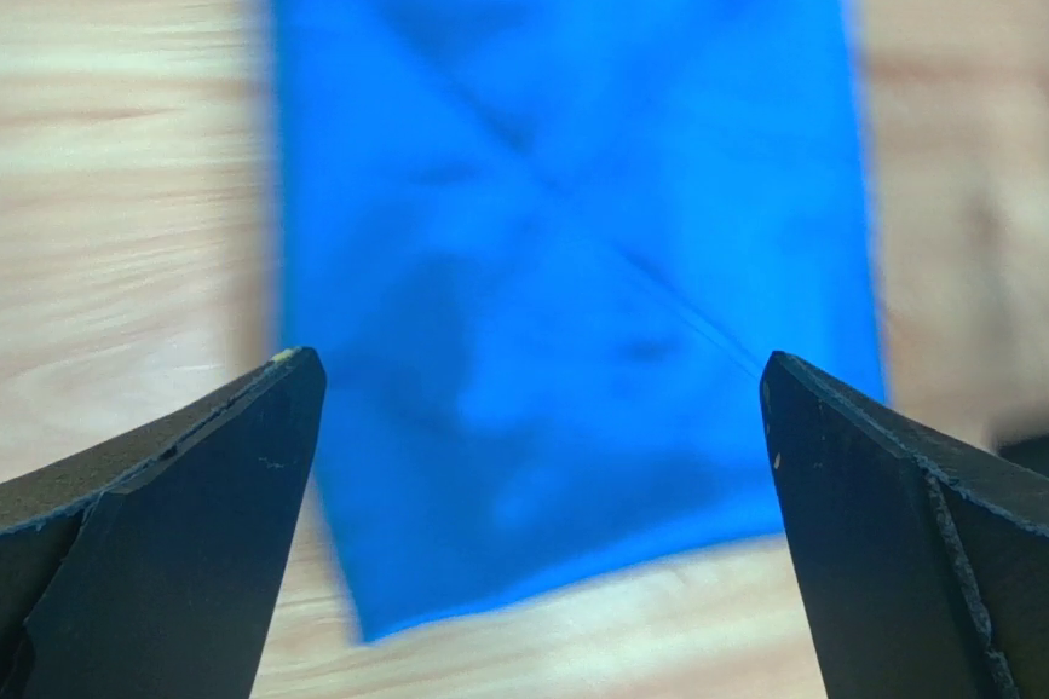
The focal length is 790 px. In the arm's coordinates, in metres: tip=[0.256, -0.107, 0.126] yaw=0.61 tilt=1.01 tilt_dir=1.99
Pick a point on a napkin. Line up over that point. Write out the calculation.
Napkin: at (562, 192)
Going straight down, the gripper lands at: (444, 364)
Error right in the picture ≈ 0.040 m
Error up in the picture ≈ 0.061 m
Picture right, in the arm's axes = (cos(yaw), sin(yaw)) = (cos(0.61), sin(0.61)) = (0.820, 0.573)
Picture up, in the arm's axes = (-sin(yaw), cos(yaw)) = (-0.573, 0.820)
Move = error right × picture right + error up × picture up = 0.040 × (0.820, 0.573) + 0.061 × (-0.573, 0.820) = (-0.002, 0.073) m
New position = tip + move = (0.256, -0.107) + (-0.002, 0.073) = (0.254, -0.034) m
Distance to move = √((-0.002)² + 0.073²) = 0.073 m
Lined up before moving (within 0.02 m)? 0.073 ≥ 0.02, so no
